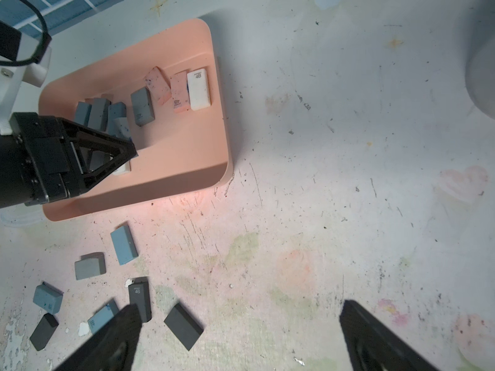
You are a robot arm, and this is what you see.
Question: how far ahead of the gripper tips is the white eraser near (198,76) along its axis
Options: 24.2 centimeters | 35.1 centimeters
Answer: 24.2 centimeters

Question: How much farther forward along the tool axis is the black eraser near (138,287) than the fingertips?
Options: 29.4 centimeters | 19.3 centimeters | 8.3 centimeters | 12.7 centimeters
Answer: 12.7 centimeters

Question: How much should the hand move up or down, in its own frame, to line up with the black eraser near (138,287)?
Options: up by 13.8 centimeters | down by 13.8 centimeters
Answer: down by 13.8 centimeters

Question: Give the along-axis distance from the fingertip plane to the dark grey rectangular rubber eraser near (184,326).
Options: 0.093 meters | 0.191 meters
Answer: 0.093 meters

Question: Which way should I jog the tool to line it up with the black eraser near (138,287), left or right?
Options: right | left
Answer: left

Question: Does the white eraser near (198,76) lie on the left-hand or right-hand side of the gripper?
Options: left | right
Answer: left

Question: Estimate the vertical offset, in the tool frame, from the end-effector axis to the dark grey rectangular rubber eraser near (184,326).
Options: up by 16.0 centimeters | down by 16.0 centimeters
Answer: down by 16.0 centimeters

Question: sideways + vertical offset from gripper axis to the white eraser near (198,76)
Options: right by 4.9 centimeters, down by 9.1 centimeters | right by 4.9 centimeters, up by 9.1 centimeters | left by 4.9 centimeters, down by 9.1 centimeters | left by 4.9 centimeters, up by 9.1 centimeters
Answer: left by 4.9 centimeters, up by 9.1 centimeters

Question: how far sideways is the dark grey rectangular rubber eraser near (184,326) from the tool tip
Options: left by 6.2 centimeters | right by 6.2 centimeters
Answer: left by 6.2 centimeters

